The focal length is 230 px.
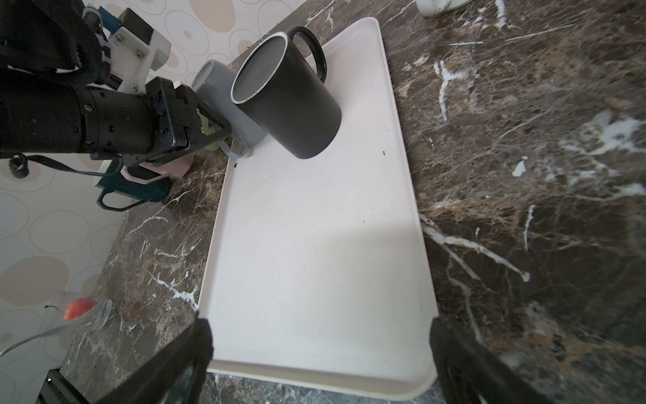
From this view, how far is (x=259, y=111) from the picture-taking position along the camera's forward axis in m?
0.216

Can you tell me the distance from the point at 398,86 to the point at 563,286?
20.4cm

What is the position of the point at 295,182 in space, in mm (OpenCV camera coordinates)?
(-34, -20, 276)

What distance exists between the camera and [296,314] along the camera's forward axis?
0.683 ft

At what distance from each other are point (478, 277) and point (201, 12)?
28.98 inches

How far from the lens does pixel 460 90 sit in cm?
20.0

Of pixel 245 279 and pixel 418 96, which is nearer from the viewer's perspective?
pixel 418 96

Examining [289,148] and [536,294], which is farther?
[289,148]

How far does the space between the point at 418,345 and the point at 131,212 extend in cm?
75.8

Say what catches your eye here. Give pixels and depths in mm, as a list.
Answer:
- marble table (524, 175): 151 mm
- black mug (293, 101): 218 mm
- pale tray (315, 245): 225 mm

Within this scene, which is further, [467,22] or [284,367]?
[467,22]

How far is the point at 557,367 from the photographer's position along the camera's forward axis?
0.115 meters

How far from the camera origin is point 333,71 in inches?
12.37

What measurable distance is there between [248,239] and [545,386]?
0.274 meters

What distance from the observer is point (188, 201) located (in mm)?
435

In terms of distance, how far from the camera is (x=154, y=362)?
0.222 ft

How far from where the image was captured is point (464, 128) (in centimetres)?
18.6

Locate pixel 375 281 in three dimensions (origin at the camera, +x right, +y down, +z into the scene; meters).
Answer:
(0.042, 0.060, 0.179)
